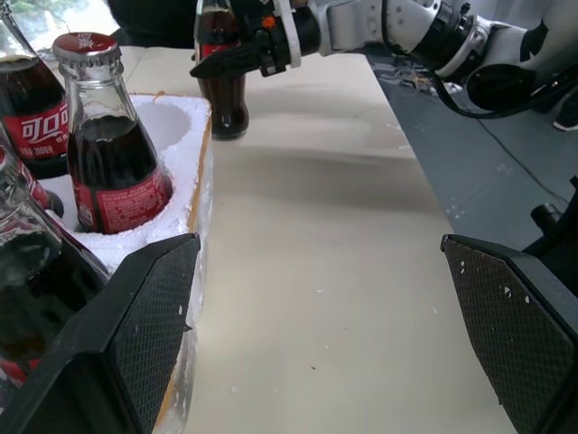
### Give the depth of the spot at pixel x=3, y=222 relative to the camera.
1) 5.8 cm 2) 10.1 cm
2) 10.1 cm

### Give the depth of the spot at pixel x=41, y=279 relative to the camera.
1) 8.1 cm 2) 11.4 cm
2) 11.4 cm

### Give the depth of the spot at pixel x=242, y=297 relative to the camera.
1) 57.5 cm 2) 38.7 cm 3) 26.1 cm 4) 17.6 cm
3) 26.1 cm

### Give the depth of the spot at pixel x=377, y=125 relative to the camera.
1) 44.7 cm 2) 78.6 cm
1) 44.7 cm

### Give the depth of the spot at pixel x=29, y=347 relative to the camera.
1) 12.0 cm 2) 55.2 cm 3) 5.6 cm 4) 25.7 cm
1) 12.0 cm

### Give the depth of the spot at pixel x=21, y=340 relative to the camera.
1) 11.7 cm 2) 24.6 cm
1) 11.7 cm

